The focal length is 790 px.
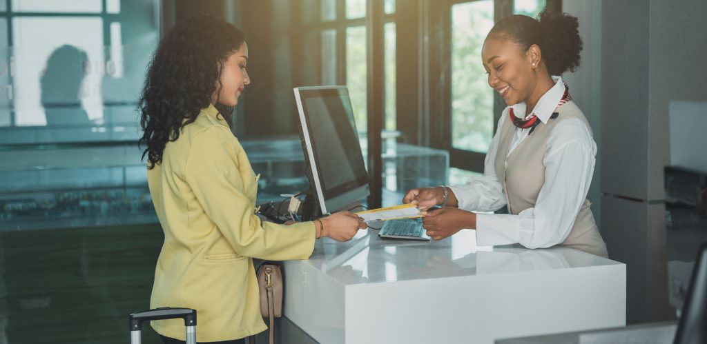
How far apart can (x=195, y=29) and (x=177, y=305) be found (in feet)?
2.52

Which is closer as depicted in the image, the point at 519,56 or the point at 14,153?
the point at 519,56

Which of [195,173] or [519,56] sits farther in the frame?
[519,56]

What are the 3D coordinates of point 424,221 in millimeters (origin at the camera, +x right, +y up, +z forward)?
(227, -158, 2506)

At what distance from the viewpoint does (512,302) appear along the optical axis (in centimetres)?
219

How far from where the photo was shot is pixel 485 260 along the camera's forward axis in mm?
2352

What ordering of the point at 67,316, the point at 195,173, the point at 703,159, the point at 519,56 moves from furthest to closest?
1. the point at 67,316
2. the point at 519,56
3. the point at 195,173
4. the point at 703,159

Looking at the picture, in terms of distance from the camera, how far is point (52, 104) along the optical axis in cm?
412

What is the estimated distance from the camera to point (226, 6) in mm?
4602

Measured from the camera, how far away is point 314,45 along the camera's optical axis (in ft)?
15.9

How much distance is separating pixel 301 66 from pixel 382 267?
276 centimetres

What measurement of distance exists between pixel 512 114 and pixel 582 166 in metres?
0.44

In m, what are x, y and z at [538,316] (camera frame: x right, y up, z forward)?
(0.52, -0.41, 2.22)

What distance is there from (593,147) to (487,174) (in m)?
0.65

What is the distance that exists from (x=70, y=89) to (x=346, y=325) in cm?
271

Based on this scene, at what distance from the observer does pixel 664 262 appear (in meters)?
3.64

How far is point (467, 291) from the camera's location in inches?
84.5

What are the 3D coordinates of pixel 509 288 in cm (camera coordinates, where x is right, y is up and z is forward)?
(43, -32, 218)

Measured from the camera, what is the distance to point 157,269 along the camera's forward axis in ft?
7.63

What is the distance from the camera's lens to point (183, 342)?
7.36 feet

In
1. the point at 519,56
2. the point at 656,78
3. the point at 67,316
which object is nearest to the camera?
the point at 519,56

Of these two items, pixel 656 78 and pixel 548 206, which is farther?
pixel 656 78

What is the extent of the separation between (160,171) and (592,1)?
9.03ft
